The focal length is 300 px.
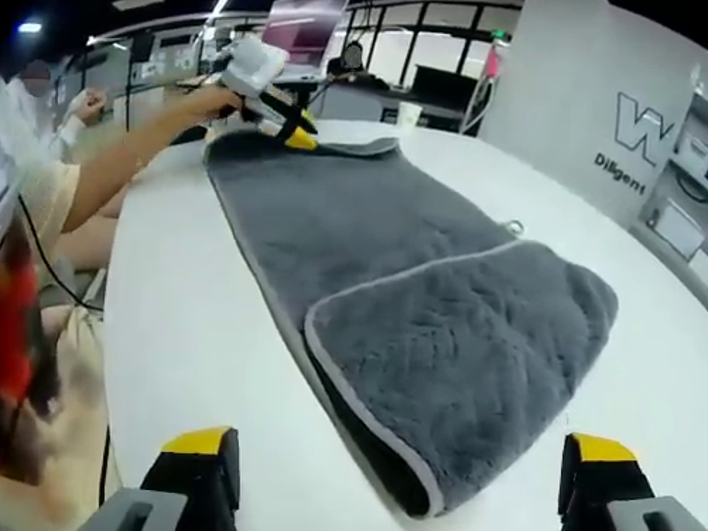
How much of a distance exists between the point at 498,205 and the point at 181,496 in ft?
1.750

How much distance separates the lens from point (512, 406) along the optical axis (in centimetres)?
14.6

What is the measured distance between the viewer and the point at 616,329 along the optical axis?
250mm

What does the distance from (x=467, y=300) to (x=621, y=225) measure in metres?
2.610

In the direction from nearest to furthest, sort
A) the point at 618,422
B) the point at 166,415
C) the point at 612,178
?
the point at 166,415 < the point at 618,422 < the point at 612,178

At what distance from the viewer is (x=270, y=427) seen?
0.452 ft

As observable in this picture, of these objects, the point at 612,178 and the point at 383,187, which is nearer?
the point at 383,187

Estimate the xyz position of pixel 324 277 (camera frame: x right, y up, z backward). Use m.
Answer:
(-0.023, -0.009, -0.230)

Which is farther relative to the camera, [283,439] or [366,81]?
[366,81]

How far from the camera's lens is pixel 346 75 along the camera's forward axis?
8.525 ft

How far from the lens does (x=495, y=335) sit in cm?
19.4

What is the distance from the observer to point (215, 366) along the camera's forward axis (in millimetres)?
161

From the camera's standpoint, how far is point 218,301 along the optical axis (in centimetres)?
20.3

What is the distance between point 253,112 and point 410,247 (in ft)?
0.963

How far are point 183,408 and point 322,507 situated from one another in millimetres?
93

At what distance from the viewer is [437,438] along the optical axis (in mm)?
123

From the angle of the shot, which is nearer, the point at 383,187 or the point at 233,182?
the point at 233,182

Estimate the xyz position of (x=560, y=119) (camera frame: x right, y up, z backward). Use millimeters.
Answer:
(1718, 1358, -1919)

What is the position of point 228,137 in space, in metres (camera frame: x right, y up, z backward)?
(-0.224, 0.228, -0.459)

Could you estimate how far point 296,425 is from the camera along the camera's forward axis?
0.463 ft

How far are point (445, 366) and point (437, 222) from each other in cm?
21.1

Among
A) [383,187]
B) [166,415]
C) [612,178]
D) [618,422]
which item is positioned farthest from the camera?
[612,178]

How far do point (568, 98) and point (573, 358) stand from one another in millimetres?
2769
